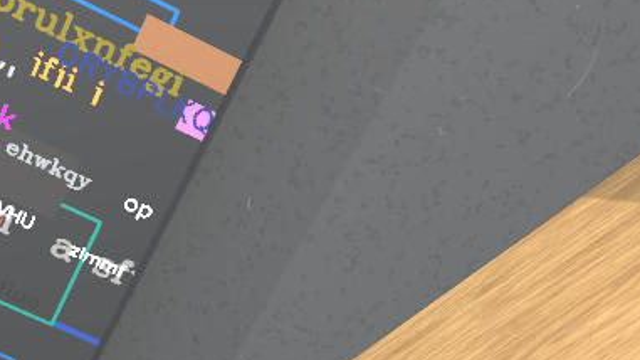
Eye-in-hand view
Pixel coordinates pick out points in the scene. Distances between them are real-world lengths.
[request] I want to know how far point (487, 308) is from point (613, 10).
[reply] Around 15.8 inches.
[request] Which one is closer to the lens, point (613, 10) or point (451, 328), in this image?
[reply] Point (613, 10) is closer.
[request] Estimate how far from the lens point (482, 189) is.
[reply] 10.2 inches or so.
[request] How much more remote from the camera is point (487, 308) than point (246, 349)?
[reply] by 13.0 inches
